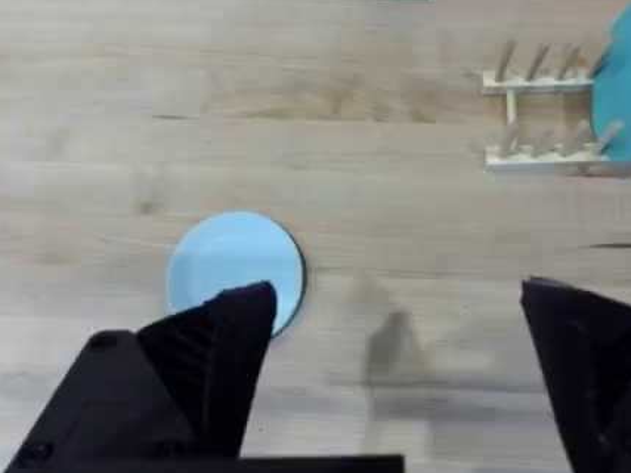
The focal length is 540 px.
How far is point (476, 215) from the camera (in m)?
0.453
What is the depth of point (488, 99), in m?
0.470
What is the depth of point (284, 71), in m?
0.483
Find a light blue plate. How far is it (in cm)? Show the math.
Position in the image: (238, 252)
Endpoints: (173, 254), (303, 282)
Size in the image = √((303 - 173)² + (282 - 254)²) = 133 px
Physical size ≈ 11.3 cm
Distance from the camera = focal length · physical size / size in the image = 540 · 11.3 / 133 = 45.9 cm
